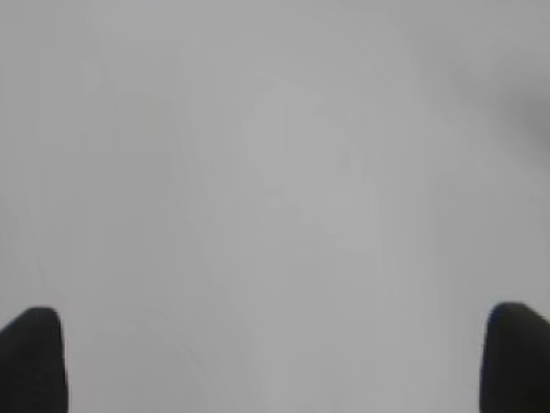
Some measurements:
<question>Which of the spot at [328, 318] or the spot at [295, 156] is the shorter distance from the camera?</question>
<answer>spot at [328, 318]</answer>
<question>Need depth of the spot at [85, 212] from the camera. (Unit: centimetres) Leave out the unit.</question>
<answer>43.1</answer>
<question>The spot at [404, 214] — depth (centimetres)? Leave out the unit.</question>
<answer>41.7</answer>
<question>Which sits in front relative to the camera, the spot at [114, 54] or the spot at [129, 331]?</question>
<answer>spot at [129, 331]</answer>
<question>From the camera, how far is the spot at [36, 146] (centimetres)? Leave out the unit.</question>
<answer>46.8</answer>
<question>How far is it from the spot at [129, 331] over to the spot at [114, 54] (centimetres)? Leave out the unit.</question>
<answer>23.6</answer>
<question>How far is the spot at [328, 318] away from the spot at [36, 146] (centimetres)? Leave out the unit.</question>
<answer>22.9</answer>
